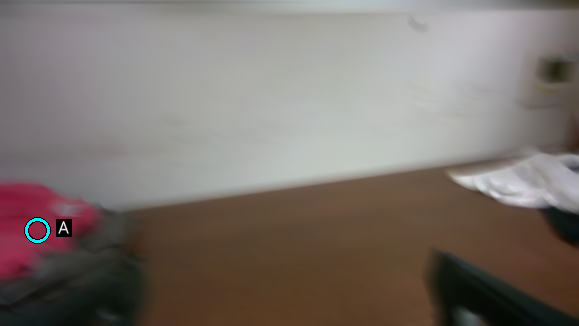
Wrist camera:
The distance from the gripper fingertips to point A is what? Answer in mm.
around 386 millimetres
